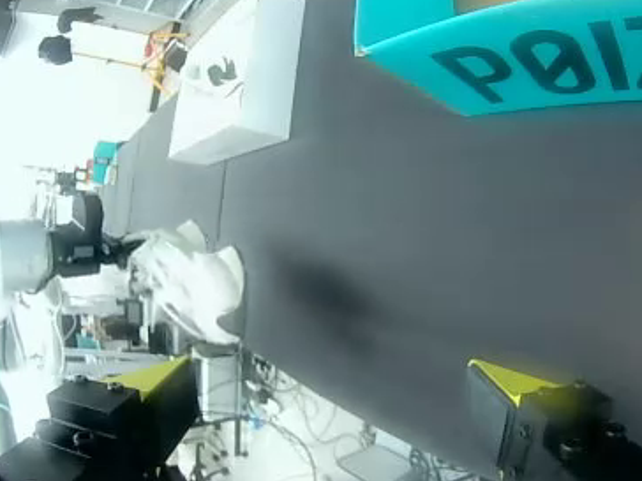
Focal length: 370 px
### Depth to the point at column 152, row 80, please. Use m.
approximately 4.39 m

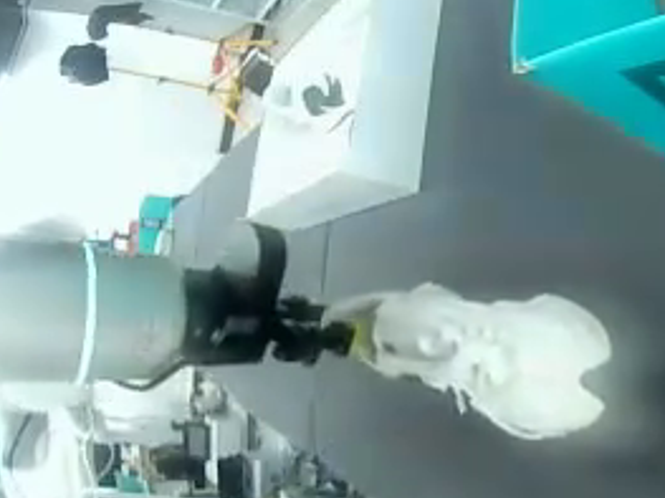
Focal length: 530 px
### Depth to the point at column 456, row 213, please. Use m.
approximately 0.55 m

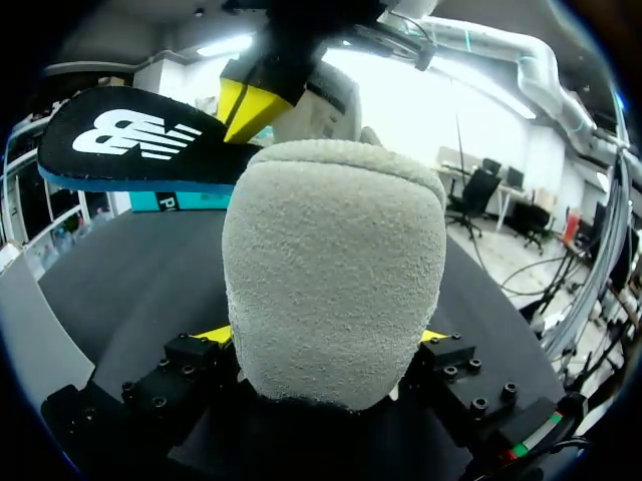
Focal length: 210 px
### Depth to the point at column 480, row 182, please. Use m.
approximately 1.87 m

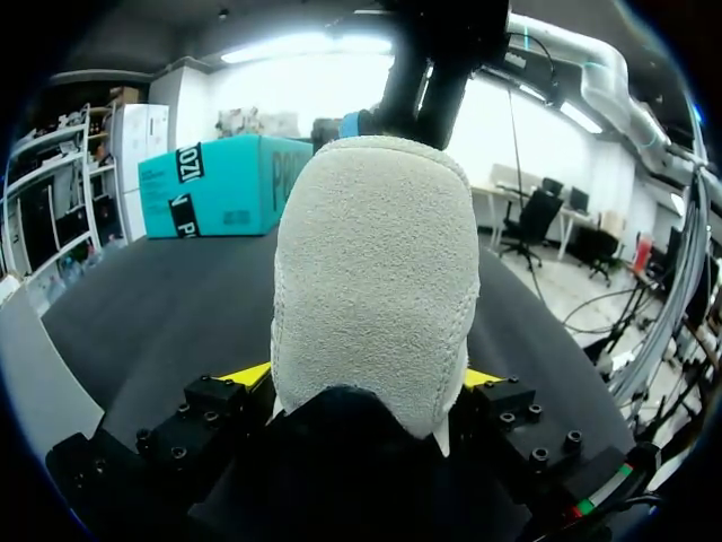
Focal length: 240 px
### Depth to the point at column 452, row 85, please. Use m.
approximately 0.09 m

